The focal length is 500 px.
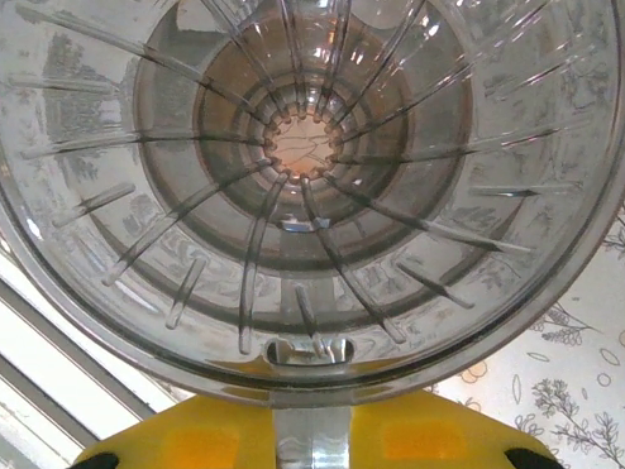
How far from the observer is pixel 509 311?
7.6 centimetres

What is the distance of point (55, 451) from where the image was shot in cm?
24.7

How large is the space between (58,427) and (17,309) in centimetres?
6.3

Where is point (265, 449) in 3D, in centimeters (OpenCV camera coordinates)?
(-0.6, 2.8, 6.6)

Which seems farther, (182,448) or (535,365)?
(535,365)

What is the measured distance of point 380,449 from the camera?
69 millimetres

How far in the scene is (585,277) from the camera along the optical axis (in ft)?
0.79

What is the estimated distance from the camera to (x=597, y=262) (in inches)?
9.41

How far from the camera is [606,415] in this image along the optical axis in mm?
243

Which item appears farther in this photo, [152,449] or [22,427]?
[22,427]

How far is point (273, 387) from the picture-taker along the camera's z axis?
82 millimetres

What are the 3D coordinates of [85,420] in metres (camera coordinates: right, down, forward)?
(-0.112, 0.092, 0.246)

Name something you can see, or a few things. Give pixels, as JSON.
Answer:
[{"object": "clear ribbed dripper", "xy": [303, 138]}]

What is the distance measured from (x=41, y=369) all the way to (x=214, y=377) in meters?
0.21

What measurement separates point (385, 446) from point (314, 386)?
1.3cm

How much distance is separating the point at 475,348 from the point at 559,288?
1.6cm

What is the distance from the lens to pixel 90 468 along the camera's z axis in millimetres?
61
